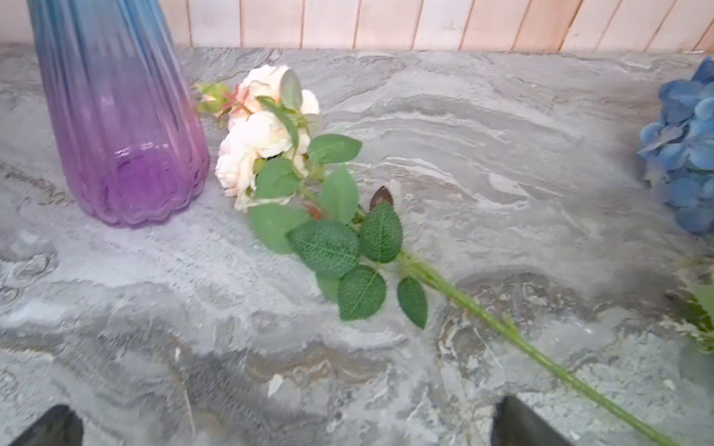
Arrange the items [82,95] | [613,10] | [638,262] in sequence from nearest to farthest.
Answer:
[82,95]
[638,262]
[613,10]

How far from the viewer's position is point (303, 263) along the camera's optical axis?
305 millimetres

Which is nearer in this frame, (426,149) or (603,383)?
(603,383)

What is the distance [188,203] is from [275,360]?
0.133 m

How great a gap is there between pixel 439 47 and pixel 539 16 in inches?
4.97

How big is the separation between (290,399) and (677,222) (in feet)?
1.122

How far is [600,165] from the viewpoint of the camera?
0.428 metres

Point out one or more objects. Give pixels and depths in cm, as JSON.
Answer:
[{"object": "bare stem", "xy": [539, 354], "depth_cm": 29.1}]

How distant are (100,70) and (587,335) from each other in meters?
0.343

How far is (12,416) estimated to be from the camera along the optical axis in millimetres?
211

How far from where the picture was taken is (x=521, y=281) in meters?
0.329

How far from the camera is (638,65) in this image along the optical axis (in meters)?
0.563

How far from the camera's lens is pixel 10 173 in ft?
1.002

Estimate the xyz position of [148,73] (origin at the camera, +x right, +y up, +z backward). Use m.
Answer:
(-0.127, 0.084, -0.231)

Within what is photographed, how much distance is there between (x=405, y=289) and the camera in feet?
0.996

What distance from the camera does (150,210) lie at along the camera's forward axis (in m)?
0.285

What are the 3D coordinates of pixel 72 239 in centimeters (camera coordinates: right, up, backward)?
(-21.0, -1.2, -28.1)

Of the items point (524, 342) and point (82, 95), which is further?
point (524, 342)
